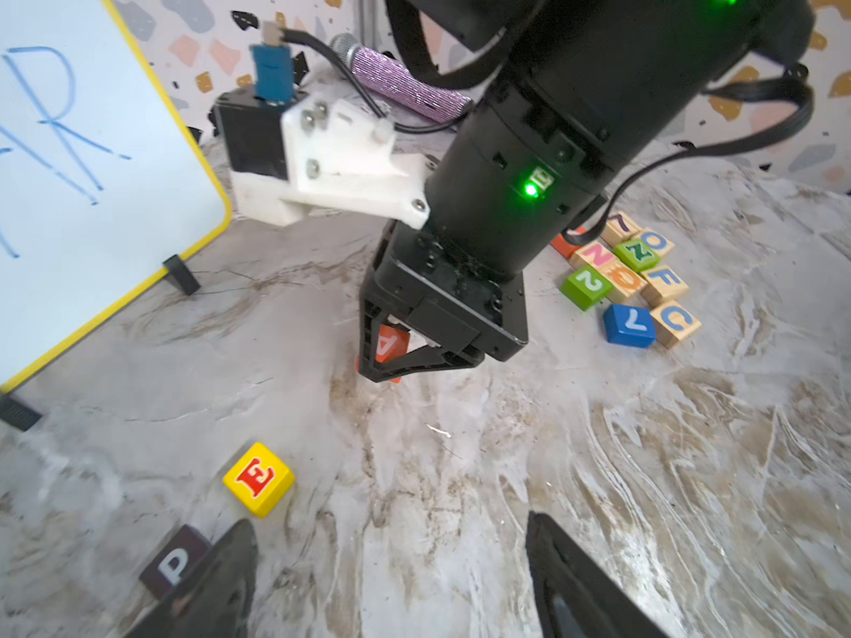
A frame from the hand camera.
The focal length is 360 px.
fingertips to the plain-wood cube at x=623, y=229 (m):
0.370
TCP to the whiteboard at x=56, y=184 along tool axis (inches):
7.6
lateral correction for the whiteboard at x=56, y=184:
left
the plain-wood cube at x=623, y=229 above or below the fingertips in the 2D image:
above
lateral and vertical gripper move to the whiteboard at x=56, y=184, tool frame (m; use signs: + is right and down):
(-0.226, -0.062)
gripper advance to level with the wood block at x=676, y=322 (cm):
19.9
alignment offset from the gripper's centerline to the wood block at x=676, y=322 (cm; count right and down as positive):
(22.8, 3.7)
